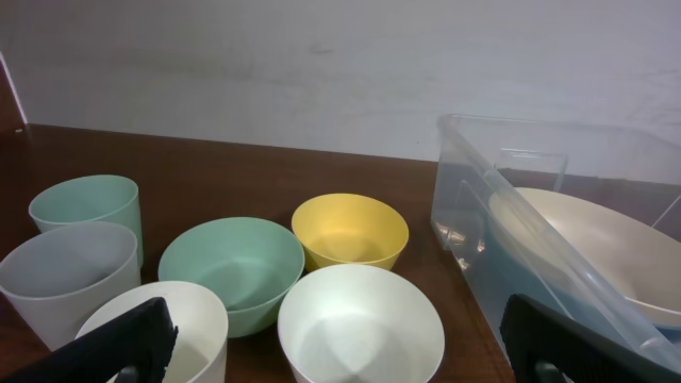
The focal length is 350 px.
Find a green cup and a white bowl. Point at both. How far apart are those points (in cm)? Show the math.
Green cup: pixel (88, 198), depth: about 30.8 cm
White bowl: pixel (363, 333), depth: about 28.7 cm
Gap in the image plane: about 27.0 cm
Depth gap = 30.8 - 28.7 = 2.1 cm
Total distance = sqrt(gap in the image plane^2 + depth gap^2) = sqrt(27.0^2 + 2.1^2) = 27.1 cm
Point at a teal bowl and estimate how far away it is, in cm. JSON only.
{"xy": [237, 255], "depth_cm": 34.8}
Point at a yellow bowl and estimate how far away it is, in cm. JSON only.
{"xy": [351, 230], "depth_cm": 41.0}
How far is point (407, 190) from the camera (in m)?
0.525
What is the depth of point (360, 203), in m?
0.400
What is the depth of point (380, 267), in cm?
31.8
